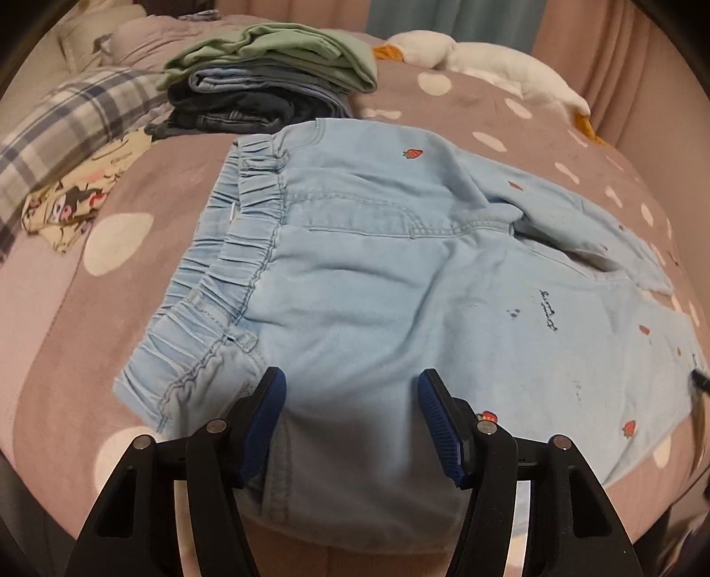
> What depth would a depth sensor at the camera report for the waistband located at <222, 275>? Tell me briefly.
About 0.128m.
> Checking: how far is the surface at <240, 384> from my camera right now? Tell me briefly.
Estimated at 0.107m.
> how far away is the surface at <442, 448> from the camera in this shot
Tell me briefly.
Close to 0.079m.
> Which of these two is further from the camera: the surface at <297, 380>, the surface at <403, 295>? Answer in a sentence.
The surface at <403, 295> lies farther out.
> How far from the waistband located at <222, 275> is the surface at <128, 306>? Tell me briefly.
About 0.070m.
